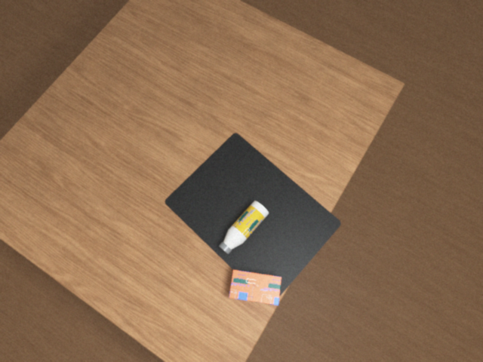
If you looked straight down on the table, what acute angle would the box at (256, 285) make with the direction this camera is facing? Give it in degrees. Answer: Approximately 80 degrees
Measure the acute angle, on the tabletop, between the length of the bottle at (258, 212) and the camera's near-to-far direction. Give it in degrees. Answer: Approximately 43 degrees
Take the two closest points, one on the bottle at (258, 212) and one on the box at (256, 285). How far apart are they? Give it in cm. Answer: Approximately 3.7cm
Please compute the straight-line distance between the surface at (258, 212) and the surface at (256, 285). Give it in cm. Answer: Approximately 16.3cm
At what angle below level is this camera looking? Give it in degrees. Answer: Approximately 73 degrees
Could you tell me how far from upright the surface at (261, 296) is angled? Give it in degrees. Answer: Approximately 90 degrees
